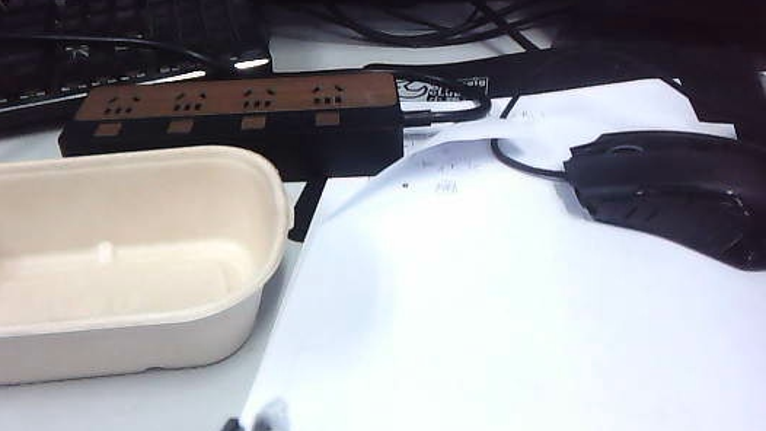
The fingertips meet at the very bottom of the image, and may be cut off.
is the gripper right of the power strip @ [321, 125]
nope
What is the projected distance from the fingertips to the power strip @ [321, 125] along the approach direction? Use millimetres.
roughly 263 mm
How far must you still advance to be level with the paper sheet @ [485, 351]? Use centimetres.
roughly 12.9 cm
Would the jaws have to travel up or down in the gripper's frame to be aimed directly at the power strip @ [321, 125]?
down
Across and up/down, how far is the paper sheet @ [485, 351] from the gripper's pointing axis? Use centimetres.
right by 7.8 cm; down by 12.2 cm
